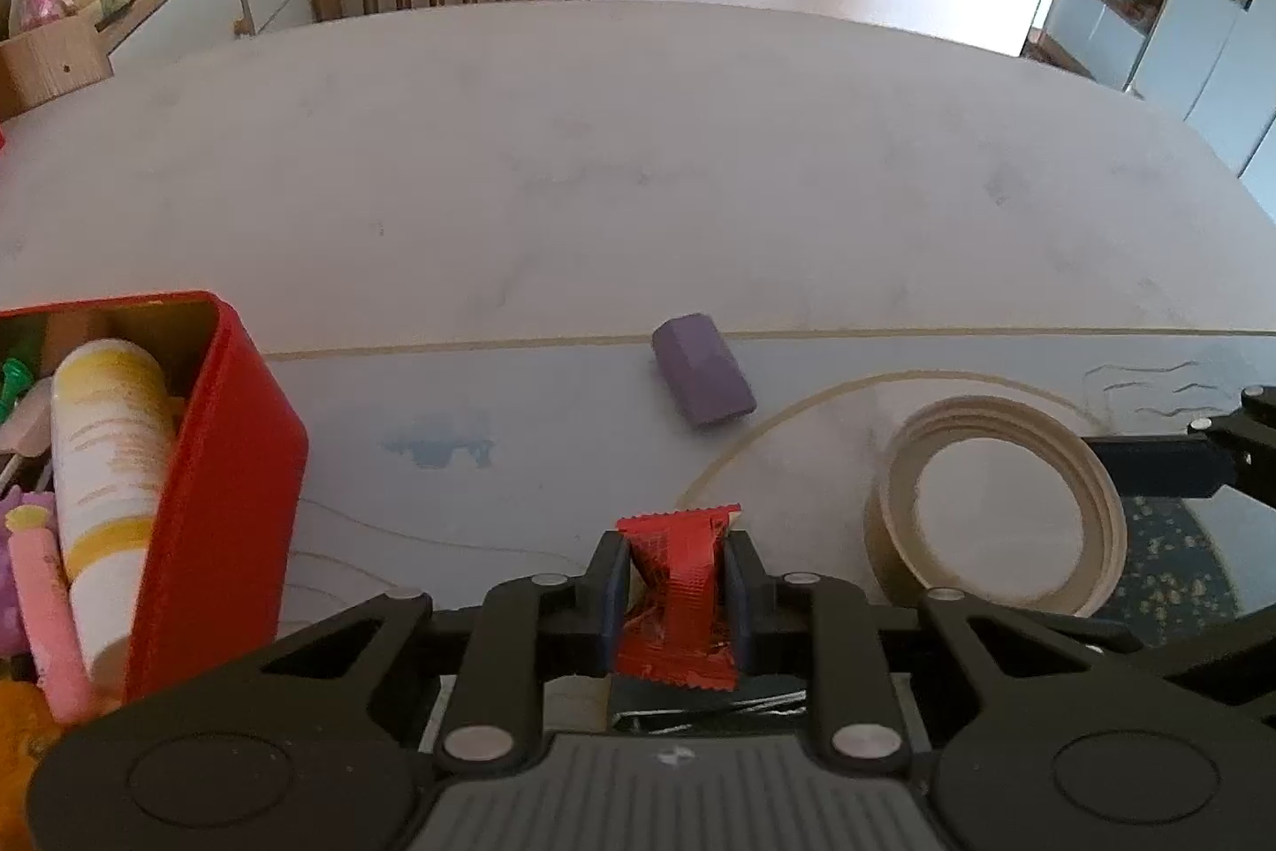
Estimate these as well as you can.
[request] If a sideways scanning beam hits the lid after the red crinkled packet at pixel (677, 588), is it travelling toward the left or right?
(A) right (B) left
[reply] A
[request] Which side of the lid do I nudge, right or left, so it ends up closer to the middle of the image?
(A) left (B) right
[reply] B
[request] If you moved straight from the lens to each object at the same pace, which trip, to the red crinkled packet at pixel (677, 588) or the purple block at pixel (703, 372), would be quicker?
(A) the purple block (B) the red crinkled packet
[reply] B
